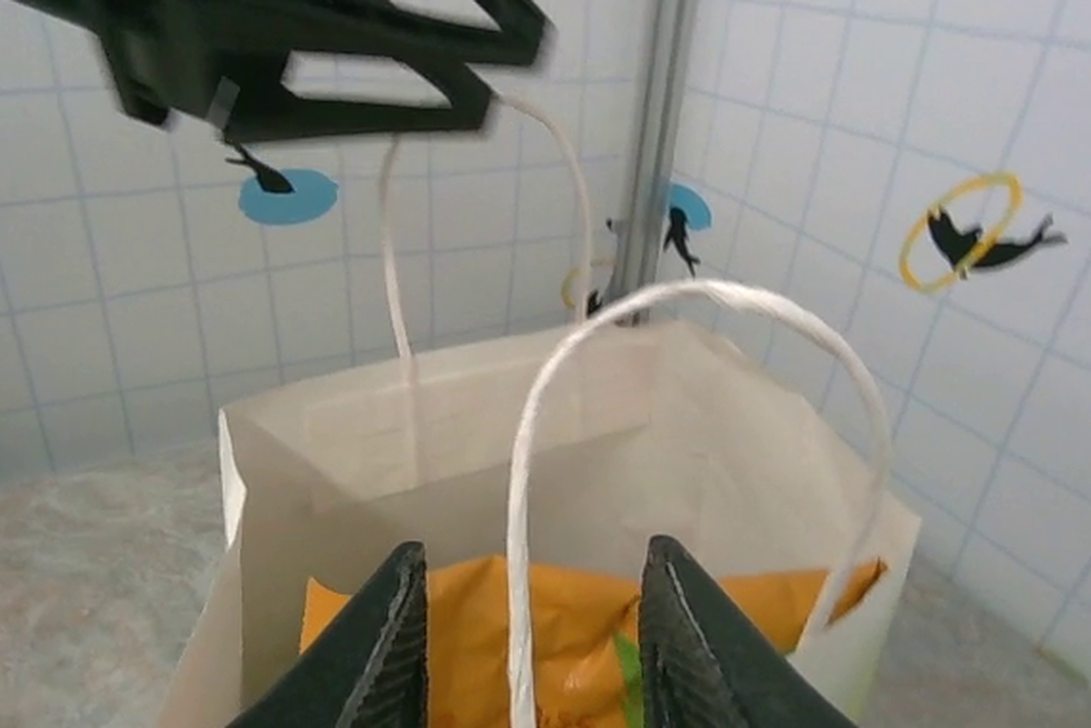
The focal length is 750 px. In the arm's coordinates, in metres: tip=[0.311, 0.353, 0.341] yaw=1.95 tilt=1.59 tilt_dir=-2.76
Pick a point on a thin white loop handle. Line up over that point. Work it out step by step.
Thin white loop handle: pixel (524, 719)
Where the gripper would land: below the picture
Error right in the picture ≈ 0.001 m
Error up in the picture ≈ 0.027 m
Picture right, in the arm's axes = (cos(yaw), sin(yaw)) = (cos(1.95), sin(1.95)) = (-0.370, 0.929)
Picture up, in the arm's axes = (-sin(yaw), cos(yaw)) = (-0.929, -0.370)
Move = error right × picture right + error up × picture up = 0.001 × (-0.370, 0.929) + 0.027 × (-0.929, -0.370) = (-0.025, -0.009) m
Target = tip + move = (0.311, 0.353) + (-0.025, -0.009) = (0.286, 0.344) m
Distance to move = √((-0.025)² + (-0.009)²) = 0.027 m
Lined up before moving (within 0.02 m)? 0.027 ≥ 0.02, so no
